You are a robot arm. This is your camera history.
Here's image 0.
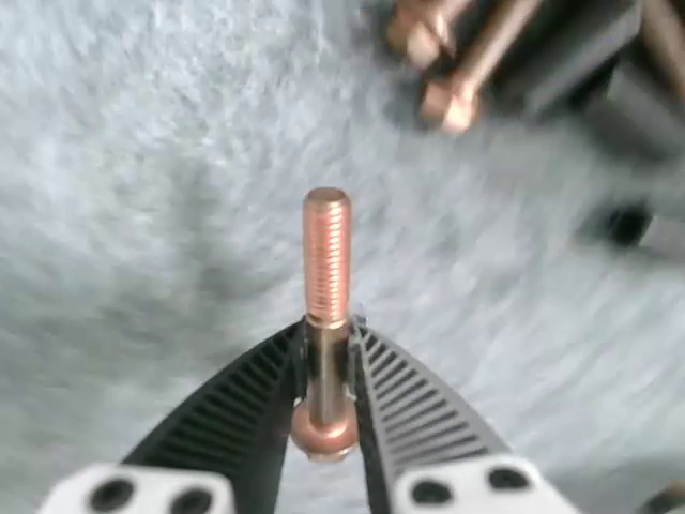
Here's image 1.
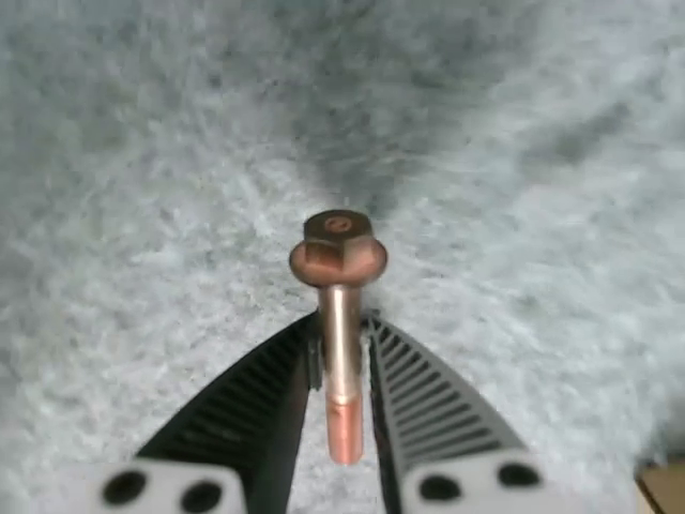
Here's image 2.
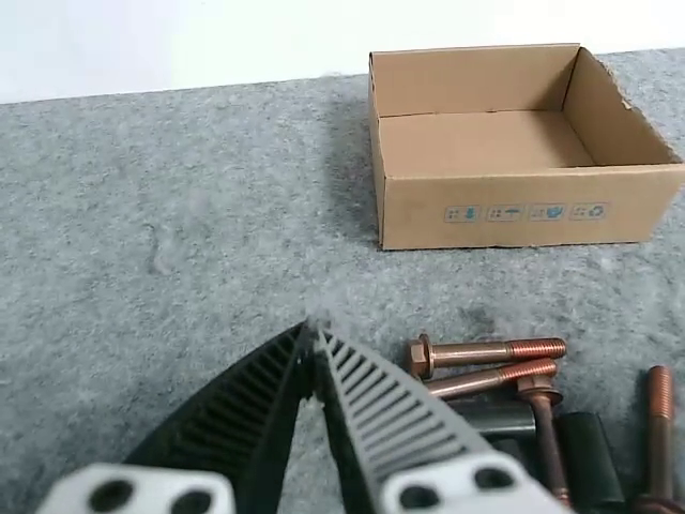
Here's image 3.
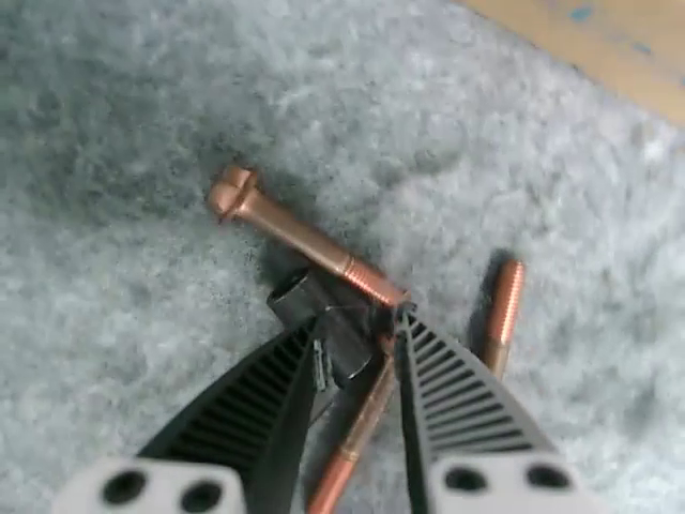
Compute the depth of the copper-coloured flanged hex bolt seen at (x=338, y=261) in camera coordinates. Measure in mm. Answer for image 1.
105 mm
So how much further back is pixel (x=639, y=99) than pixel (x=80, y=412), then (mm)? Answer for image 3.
26 mm
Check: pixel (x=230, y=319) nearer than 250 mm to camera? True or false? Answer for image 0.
true
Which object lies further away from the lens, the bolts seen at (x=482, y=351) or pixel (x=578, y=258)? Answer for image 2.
pixel (x=578, y=258)
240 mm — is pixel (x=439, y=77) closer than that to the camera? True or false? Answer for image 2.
false
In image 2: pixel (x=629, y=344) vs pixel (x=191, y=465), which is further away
pixel (x=629, y=344)
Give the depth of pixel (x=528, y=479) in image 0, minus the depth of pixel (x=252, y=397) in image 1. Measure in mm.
-28 mm
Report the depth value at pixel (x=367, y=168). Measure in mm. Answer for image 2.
330 mm
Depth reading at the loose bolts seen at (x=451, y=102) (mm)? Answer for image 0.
124 mm
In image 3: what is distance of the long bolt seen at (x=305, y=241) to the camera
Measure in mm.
144 mm
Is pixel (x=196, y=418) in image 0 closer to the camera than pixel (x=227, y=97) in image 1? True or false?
true
